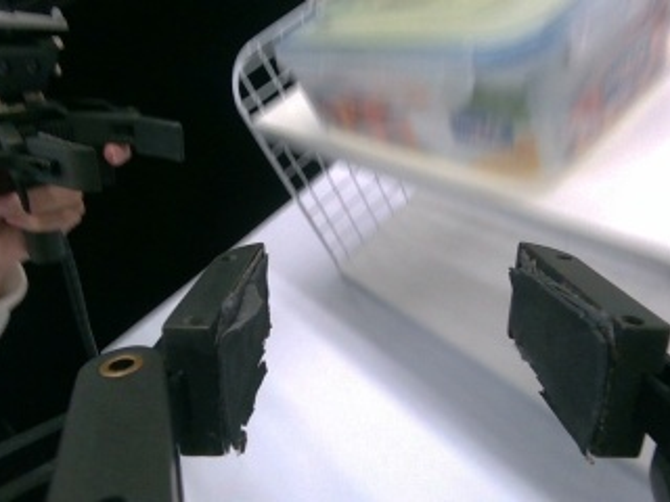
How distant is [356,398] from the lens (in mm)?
399

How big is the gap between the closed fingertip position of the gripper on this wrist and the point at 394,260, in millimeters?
371

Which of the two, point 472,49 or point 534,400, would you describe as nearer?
point 472,49

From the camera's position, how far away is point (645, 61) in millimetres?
182

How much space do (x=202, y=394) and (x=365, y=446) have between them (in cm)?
32.5

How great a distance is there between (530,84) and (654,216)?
6.4 cm

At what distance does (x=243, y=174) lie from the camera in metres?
1.207

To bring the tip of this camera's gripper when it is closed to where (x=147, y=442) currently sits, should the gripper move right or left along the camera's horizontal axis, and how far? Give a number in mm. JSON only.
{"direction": "left", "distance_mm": 35}

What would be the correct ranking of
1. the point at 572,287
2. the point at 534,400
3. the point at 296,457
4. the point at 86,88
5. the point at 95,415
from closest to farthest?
the point at 95,415 < the point at 572,287 < the point at 534,400 < the point at 296,457 < the point at 86,88

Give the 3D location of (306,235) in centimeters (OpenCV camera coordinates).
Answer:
(-3.7, -2.1, 60.6)

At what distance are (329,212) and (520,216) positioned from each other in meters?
0.431

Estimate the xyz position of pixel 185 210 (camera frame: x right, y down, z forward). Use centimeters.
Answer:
(-37.7, -10.3, 116.3)

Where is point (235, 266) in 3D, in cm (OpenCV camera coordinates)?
(-1.9, 0.3, 9.0)

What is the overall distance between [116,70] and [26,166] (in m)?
0.927

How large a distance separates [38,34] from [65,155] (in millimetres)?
108

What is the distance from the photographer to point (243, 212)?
48.82 inches

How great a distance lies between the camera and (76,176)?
0.799 feet

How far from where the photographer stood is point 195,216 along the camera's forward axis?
1.181 metres

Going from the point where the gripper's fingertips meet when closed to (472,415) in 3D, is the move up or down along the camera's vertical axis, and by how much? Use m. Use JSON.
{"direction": "down", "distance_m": 0.119}

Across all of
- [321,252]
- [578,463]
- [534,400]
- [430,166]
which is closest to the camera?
[430,166]

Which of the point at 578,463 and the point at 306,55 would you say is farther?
the point at 578,463

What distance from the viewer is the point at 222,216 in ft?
3.989

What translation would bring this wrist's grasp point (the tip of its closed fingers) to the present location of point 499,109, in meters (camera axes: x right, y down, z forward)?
(0.049, -0.059, 0.056)

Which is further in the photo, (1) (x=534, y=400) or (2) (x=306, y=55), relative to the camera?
(1) (x=534, y=400)

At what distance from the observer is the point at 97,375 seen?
2.63 inches

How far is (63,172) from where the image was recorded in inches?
9.85

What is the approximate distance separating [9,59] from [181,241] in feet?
3.099
